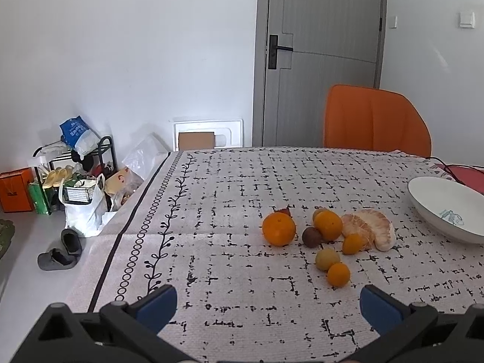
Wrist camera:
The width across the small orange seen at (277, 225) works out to 4.1 cm.
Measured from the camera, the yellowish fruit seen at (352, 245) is 33.2 cm away.
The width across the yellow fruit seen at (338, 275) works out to 2.6 cm.
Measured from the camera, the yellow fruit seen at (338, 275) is 28.4 cm away.
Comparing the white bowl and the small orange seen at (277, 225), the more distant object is the white bowl.
